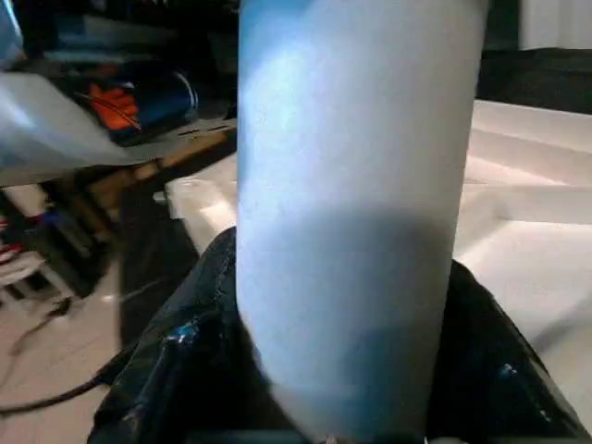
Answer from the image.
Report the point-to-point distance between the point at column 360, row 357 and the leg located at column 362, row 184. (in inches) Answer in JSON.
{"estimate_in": 1.3}
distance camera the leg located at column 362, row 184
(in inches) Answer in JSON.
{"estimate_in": 2.4}
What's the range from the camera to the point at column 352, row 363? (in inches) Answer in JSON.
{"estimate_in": 2.7}
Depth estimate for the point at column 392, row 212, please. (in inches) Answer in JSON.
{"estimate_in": 2.5}
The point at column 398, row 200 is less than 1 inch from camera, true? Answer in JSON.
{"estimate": false}
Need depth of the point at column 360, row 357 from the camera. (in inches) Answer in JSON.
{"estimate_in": 2.7}
